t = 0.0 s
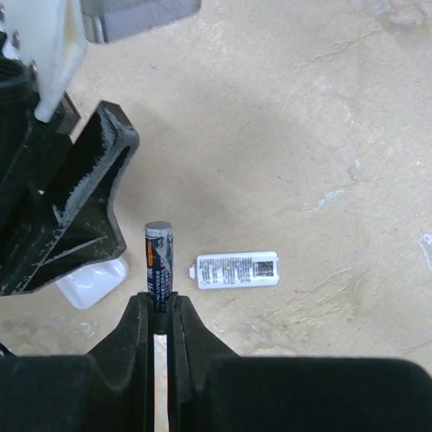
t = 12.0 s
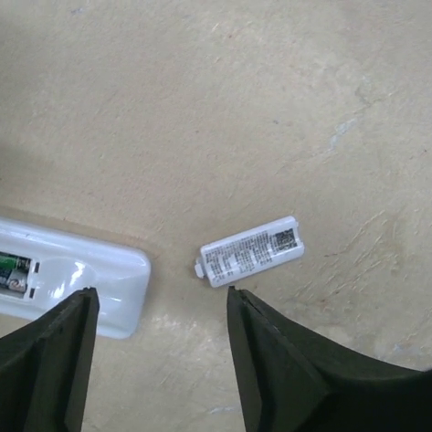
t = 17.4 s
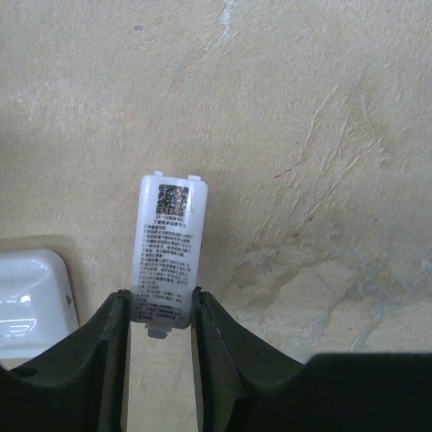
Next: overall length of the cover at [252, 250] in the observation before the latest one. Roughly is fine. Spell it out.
six centimetres
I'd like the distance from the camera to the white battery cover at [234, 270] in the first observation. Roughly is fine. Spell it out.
twenty-eight centimetres
